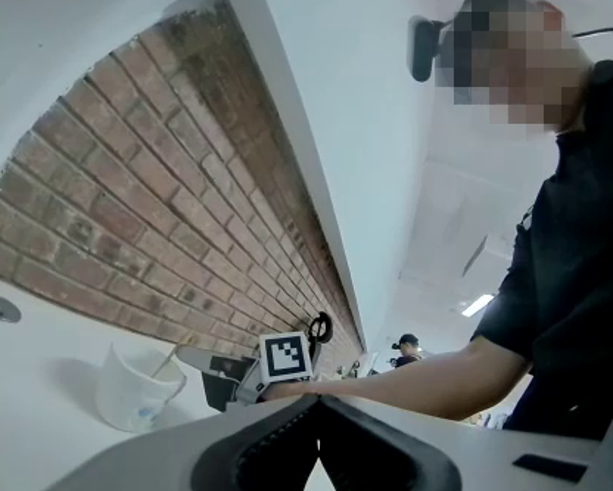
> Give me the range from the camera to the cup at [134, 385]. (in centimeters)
18.1
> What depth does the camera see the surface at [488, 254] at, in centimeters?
237.4
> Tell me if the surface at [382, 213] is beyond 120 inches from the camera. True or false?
false
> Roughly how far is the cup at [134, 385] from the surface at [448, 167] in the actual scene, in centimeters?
292.8
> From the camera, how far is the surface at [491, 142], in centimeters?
172.7
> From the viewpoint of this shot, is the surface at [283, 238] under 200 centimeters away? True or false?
true
